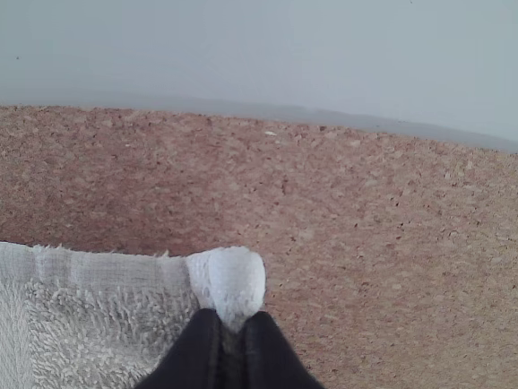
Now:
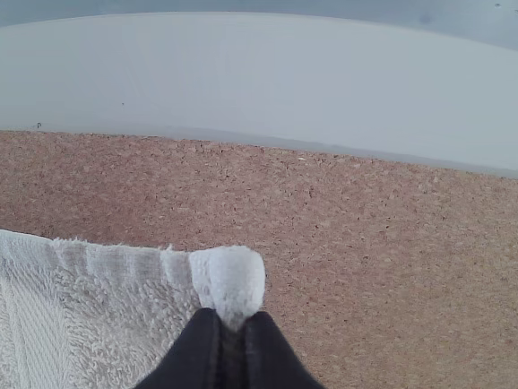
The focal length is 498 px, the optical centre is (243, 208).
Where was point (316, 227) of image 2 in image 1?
[293, 239]
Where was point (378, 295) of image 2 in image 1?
[381, 335]
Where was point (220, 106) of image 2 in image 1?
[149, 53]
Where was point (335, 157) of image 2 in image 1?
[322, 130]
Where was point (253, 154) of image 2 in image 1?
[196, 127]
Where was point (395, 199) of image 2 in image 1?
[411, 195]
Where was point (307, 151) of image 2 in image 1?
[279, 121]
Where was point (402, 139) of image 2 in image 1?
[422, 101]
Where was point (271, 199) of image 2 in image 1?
[224, 197]
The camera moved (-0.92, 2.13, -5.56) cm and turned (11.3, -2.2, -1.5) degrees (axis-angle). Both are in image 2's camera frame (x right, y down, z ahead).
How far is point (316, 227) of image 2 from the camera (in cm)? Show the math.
Same point in image 1: (293, 239)
Lens distortion: small
Corrected for the turn = (293, 239) rotated by (-11.3, 2.2, 1.5) degrees = (312, 342)
Shift in y = 342 - 227 = 115 px
Pixels from centre = 342 - 208 = 134 px
Depth = (focal length * move down - pixels from centre * move ahead) / shift = (498 * 2.13 - 134 * (-5.56)) / 115 = (1060.74 - (-745.04)) / 115 = 1805.78 / 115 = 15.7 cm
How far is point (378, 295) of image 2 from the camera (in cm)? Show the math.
Same point in image 1: (381, 335)
Lens distortion: too large to triangulate
Depth by eye: about 15.1 cm
